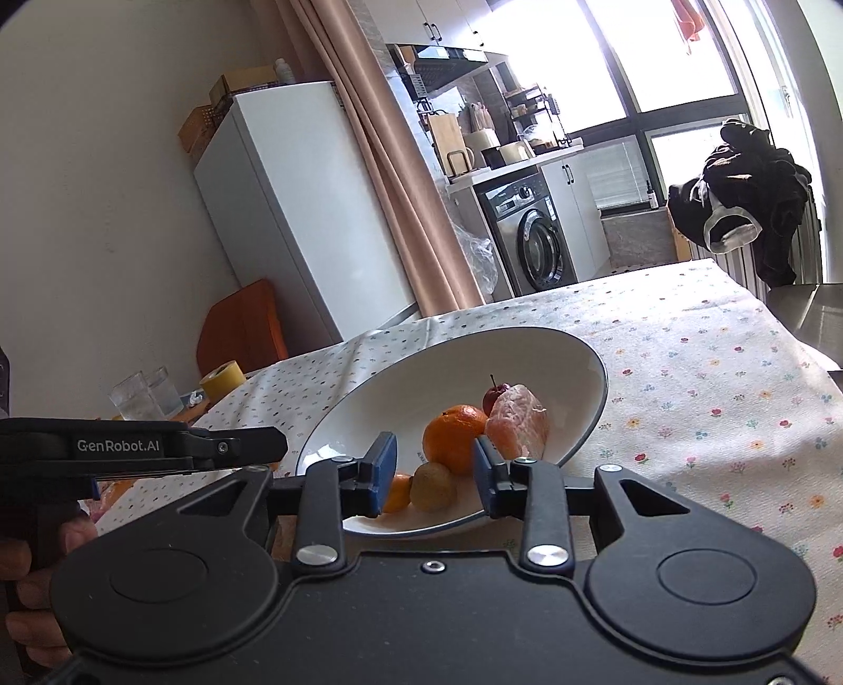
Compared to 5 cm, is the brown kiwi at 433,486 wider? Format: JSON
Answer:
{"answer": false}
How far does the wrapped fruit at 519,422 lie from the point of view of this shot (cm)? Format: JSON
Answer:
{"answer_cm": 20.2}
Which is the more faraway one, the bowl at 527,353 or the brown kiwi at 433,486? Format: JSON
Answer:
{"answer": "bowl"}
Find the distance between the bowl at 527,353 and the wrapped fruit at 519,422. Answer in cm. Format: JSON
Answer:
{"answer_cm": 9.7}
